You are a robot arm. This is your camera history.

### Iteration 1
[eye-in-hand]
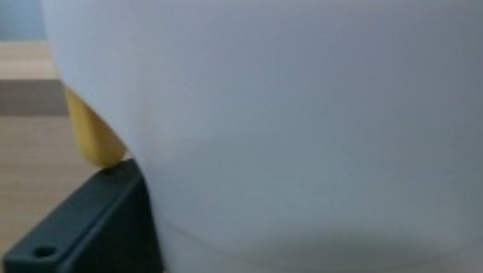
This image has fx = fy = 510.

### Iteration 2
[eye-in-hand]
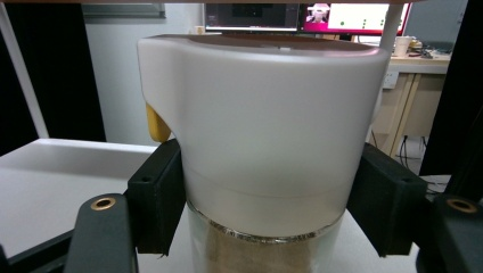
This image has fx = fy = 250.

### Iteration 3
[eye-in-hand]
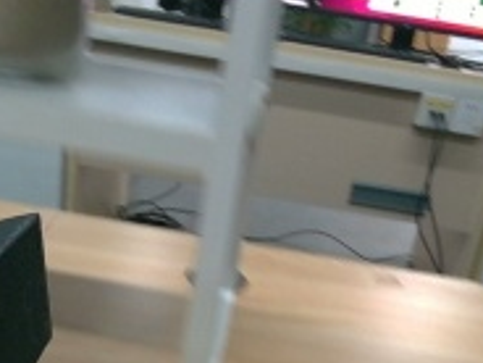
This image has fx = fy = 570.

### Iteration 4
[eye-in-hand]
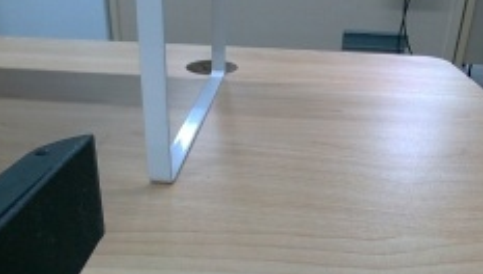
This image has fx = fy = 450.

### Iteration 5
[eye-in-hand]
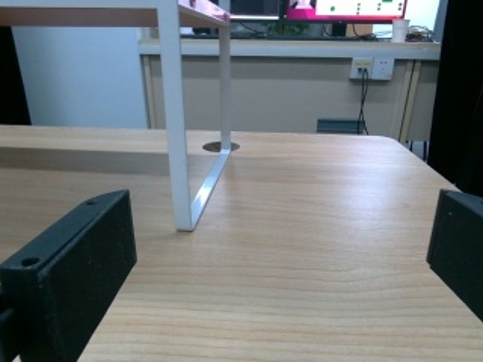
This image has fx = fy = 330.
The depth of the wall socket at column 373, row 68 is one hundred thirty centimetres.
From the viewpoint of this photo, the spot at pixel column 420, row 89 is one hundred thirty-four centimetres away.
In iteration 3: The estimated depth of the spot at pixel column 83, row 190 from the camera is one hundred sixty centimetres.
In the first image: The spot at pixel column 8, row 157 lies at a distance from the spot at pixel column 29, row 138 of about two centimetres.
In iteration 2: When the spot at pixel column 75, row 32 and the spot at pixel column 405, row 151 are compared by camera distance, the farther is the spot at pixel column 405, row 151.
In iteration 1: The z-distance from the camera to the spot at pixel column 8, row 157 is twenty-nine centimetres.
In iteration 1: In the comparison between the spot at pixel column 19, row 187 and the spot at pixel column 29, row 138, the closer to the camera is the spot at pixel column 19, row 187.
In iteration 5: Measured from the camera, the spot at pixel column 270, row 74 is one hundred thirty-six centimetres away.
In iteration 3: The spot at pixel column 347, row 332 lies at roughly thirty-four centimetres from the camera.
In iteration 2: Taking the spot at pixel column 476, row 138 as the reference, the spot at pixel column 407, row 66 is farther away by twenty centimetres.
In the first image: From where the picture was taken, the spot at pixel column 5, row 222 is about twenty-three centimetres away.
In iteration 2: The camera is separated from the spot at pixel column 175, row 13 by one hundred twenty-two centimetres.
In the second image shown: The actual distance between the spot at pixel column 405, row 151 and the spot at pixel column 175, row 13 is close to one hundred forty-five centimetres.
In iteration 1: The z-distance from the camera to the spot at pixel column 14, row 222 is twenty-three centimetres.
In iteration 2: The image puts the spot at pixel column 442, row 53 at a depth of one hundred thirty centimetres.
